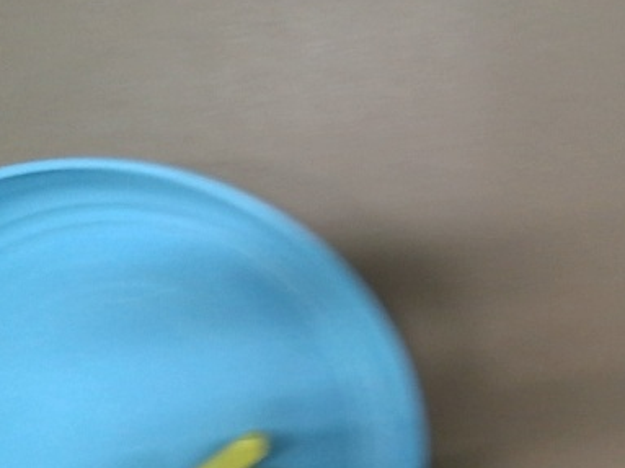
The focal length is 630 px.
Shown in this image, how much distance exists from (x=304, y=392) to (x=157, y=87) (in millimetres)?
111

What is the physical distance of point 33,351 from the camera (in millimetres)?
215

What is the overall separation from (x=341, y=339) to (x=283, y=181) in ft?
0.19

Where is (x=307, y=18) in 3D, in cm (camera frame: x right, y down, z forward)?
(-0.1, -6.9, 21.4)

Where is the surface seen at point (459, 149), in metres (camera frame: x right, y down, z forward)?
(0.051, -0.029, 0.216)

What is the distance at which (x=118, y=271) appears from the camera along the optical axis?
0.21m

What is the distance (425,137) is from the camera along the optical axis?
0.710 feet

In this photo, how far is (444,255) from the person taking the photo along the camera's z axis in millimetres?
219

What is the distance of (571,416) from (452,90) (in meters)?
0.13

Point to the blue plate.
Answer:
(22, 310)

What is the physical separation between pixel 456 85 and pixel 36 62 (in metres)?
0.14

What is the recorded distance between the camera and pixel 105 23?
0.704ft

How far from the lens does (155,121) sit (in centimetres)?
21.7

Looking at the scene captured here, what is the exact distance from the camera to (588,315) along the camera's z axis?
8.69 inches

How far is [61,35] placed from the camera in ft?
0.70
